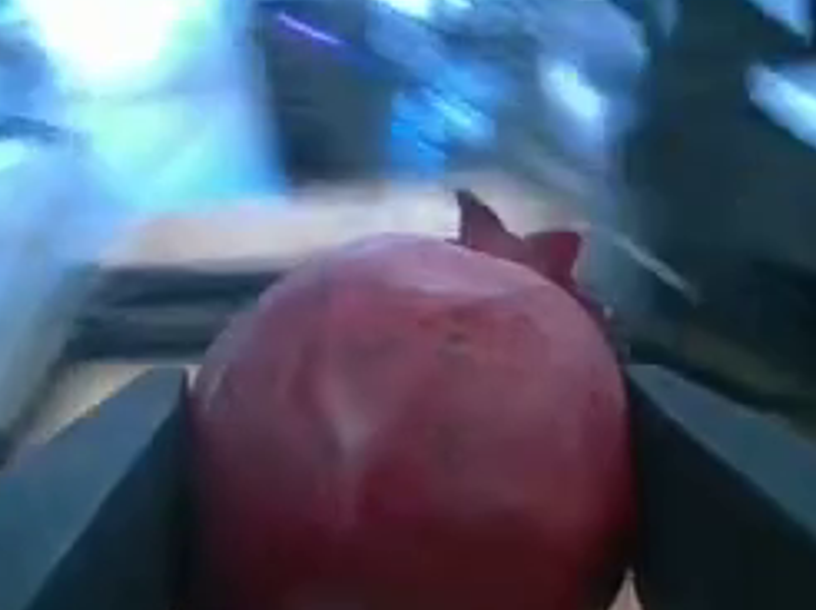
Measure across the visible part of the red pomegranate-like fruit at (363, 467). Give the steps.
True span ≈ 3.9 cm
Edge pixels: (194, 459), (631, 480)
Apparent span = √((631 − 194)² + (480 − 459)²) = 438 px
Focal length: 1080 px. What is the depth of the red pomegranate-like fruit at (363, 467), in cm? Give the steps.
Depth = focal length × true span ÷ apparent span = 1080 × 3.9 ÷ 438 = 9.6 cm
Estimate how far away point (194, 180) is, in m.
2.808
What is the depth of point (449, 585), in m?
0.089
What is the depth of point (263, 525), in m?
0.092
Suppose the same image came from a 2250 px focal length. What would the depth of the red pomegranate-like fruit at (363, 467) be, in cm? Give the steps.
Depth = focal length × true span ÷ apparent span = 2250 × 3.9 ÷ 438 = 20.0 cm
